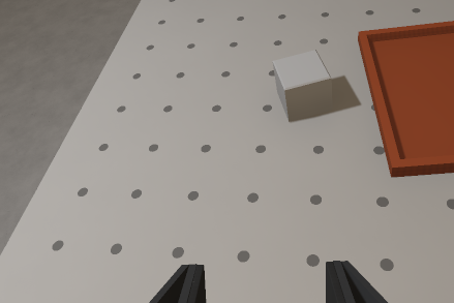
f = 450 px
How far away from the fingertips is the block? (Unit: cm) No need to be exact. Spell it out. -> twenty-nine centimetres
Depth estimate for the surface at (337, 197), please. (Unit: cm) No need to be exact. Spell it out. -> thirty-five centimetres
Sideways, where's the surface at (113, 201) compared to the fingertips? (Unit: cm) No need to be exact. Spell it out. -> twelve centimetres to the left
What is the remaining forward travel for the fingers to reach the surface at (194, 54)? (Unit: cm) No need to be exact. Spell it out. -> forty-two centimetres
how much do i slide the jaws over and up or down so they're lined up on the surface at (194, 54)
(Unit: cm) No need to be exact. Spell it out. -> seven centimetres to the left; three centimetres up
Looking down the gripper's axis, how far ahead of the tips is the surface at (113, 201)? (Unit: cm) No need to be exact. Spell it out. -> twenty-seven centimetres
